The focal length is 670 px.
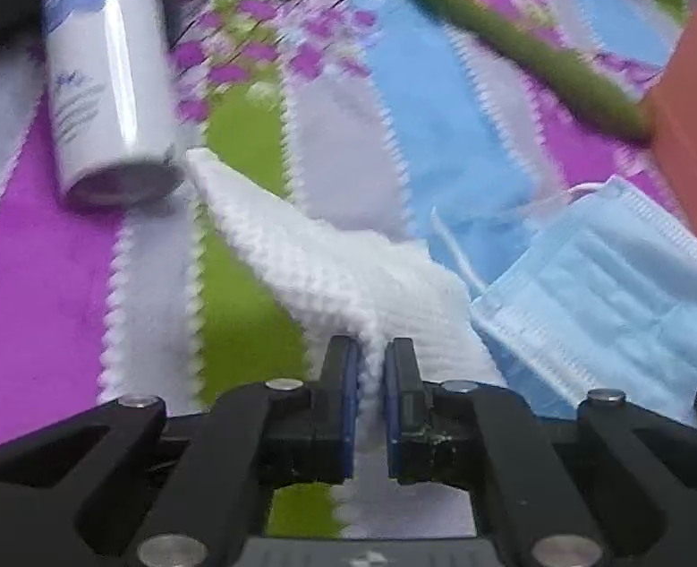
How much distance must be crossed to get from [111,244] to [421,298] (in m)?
0.169

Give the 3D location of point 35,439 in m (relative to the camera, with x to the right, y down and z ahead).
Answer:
(-0.042, 0.022, 0.082)

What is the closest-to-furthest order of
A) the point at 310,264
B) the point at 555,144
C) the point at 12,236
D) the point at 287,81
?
the point at 310,264, the point at 12,236, the point at 287,81, the point at 555,144

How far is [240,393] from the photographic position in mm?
102

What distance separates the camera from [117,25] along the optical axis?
291 millimetres

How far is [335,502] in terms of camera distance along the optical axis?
235 millimetres

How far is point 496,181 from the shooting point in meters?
0.371

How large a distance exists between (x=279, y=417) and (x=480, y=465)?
1.22 inches

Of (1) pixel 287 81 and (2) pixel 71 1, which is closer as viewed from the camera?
(2) pixel 71 1

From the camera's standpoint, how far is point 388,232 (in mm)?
337

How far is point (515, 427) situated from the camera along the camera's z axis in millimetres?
90

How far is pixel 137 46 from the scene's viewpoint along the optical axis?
0.964 ft

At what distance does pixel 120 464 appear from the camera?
3.07 inches

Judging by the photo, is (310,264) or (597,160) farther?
(597,160)

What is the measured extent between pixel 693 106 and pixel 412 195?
0.725 feet

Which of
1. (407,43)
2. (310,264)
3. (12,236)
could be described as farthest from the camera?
(407,43)

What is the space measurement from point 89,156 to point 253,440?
0.748 feet

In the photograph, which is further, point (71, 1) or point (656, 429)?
point (71, 1)

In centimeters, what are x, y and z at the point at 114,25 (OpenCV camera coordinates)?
(-11.3, -12.0, 28.9)

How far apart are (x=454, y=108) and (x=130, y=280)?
9.65 inches

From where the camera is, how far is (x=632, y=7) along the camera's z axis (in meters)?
0.629

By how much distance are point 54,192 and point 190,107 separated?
0.353 ft

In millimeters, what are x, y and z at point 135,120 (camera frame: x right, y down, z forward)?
(-96, -71, 283)
